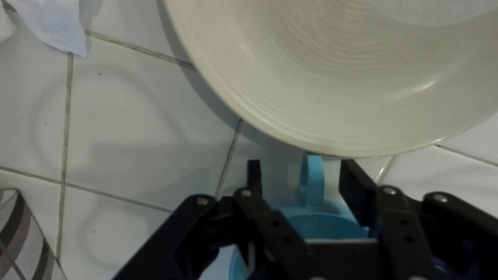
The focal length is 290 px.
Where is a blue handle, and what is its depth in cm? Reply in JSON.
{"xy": [312, 184], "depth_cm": 17.1}
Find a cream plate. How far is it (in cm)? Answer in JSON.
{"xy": [360, 77], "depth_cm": 17.5}
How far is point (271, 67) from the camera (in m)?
0.172
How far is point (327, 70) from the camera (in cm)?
17.4
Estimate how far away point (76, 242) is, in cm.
23.3
